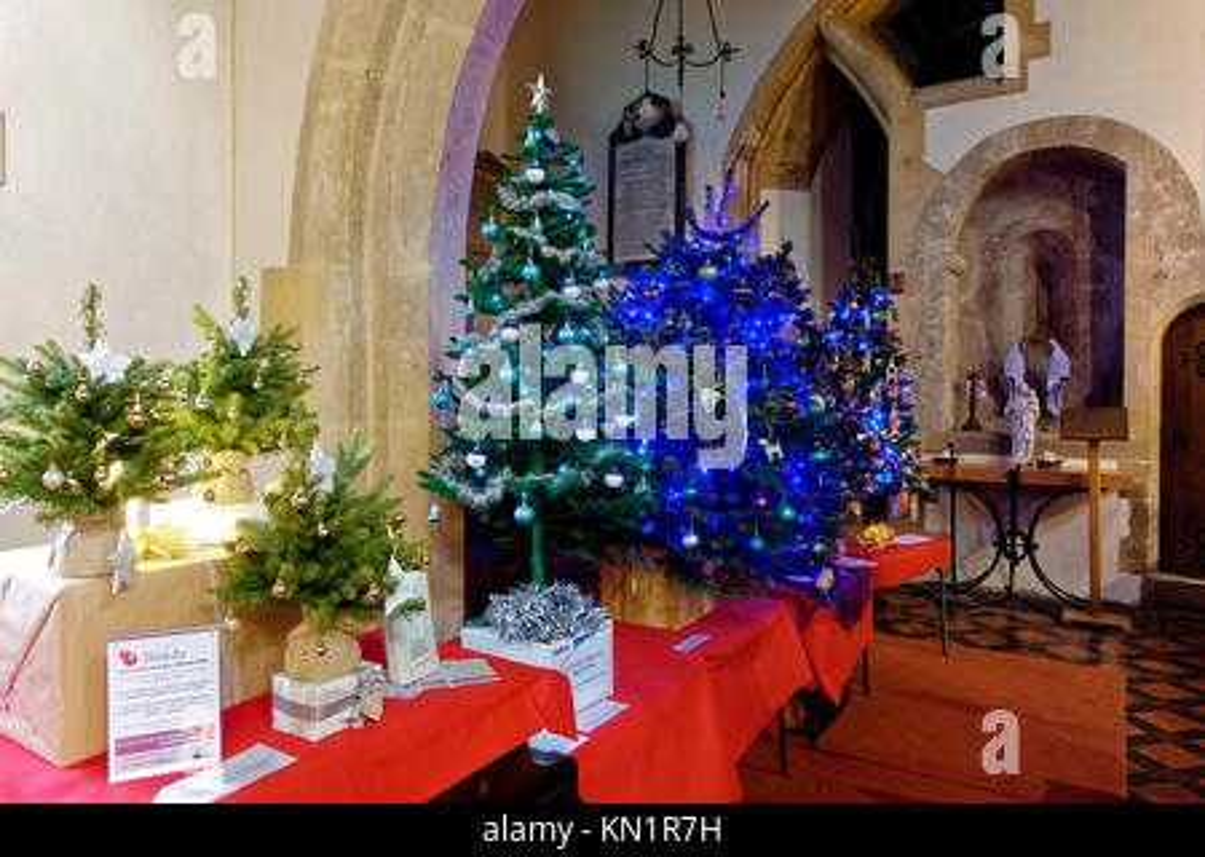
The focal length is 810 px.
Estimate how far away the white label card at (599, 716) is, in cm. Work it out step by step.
Opposite edges: (577, 730), (624, 702)
Real size ≈ 14.7 cm
Size in the image = sqrt((624 - 577)^2 + (730 - 702)^2) = 55 px
Depth = focal length * real size / size in the image = 810 * 14.7 / 55 = 216.5 cm
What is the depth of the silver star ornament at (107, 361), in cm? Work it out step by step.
Opposite edges: (80, 353), (123, 378)
Real size ≈ 9.3 cm
Size in the image = sqrt((123 - 80)^2 + (378 - 353)^2) = 50 px
Depth = focal length * real size / size in the image = 810 * 9.3 / 50 = 150.7 cm
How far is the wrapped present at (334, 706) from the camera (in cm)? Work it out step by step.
Opposite edges: (270, 711), (383, 696)
Real size ≈ 21.3 cm
Size in the image = sqrt((383 - 270)^2 + (711 - 696)^2) = 114 px
Depth = focal length * real size / size in the image = 810 * 21.3 / 114 = 151.3 cm
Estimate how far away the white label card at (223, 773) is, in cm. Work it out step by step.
Opposite edges: (165, 803), (282, 751)
Real size ≈ 21.2 cm
Size in the image = sqrt((282 - 165)^2 + (803 - 751)^2) = 128 px
Depth = focal length * real size / size in the image = 810 * 21.2 / 128 = 134.2 cm
